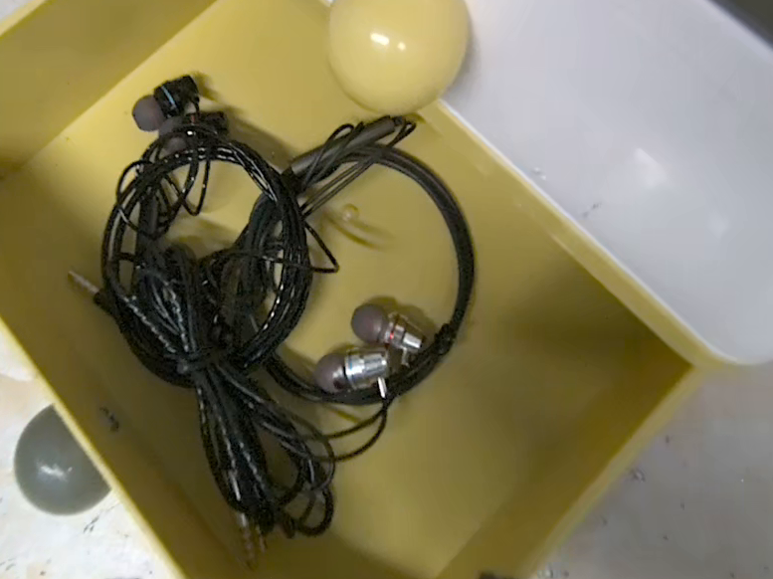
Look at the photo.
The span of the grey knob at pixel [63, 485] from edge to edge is 19 mm.
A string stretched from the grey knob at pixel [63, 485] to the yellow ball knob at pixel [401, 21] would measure 135 mm.
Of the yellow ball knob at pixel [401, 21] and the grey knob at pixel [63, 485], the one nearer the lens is the yellow ball knob.
